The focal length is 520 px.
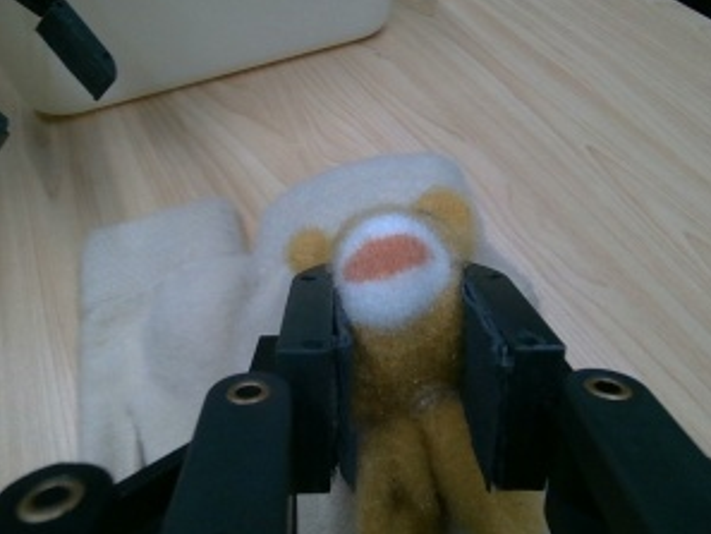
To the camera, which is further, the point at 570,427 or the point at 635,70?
the point at 635,70

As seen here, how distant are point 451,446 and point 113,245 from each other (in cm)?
21.3

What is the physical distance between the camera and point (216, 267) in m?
0.221

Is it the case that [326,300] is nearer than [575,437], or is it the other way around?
[575,437]

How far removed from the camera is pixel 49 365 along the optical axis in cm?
22.5

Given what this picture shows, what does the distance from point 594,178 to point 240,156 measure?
0.204 meters

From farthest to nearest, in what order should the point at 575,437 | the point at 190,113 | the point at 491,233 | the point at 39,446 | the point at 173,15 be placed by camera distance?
the point at 190,113
the point at 173,15
the point at 491,233
the point at 39,446
the point at 575,437

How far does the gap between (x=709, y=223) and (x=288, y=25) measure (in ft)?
0.905

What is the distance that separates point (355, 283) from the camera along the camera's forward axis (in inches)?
3.54

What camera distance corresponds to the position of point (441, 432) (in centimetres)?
8.5

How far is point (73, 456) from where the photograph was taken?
202 mm

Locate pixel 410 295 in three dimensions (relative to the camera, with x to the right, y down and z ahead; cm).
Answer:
(0.9, 0.5, 8.7)

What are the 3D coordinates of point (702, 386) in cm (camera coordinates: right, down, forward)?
(14.8, 5.1, 22.2)

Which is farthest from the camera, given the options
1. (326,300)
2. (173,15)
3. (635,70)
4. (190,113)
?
(635,70)

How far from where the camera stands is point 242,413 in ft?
0.212

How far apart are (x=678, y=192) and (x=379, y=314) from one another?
27.3 centimetres

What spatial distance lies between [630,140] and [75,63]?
310mm

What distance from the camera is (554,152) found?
0.308m

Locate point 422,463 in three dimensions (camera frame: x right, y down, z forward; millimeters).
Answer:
(11, 32, 83)

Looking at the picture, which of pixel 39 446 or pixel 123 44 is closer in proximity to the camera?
pixel 39 446

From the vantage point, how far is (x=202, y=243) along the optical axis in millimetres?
239

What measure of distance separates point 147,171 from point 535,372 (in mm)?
276

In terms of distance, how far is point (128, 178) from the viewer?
0.963 feet
